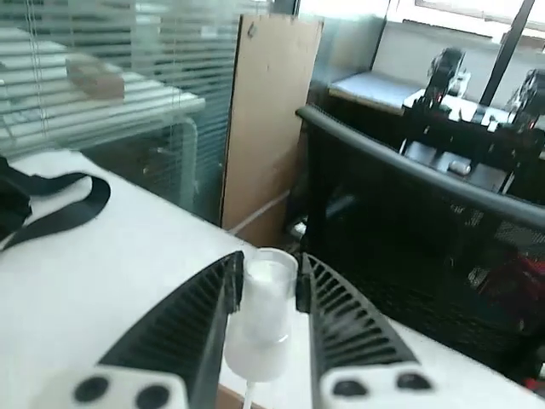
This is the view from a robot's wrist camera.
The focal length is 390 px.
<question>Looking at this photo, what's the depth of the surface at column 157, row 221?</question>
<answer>58.0 centimeters</answer>
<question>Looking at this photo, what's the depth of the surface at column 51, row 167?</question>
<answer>65.3 centimeters</answer>
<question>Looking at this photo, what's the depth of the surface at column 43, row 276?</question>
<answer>45.5 centimeters</answer>
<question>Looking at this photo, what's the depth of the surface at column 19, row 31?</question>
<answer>62.2 centimeters</answer>
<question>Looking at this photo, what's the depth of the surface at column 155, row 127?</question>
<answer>93.5 centimeters</answer>
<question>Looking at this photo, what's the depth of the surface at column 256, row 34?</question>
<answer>93.9 centimeters</answer>
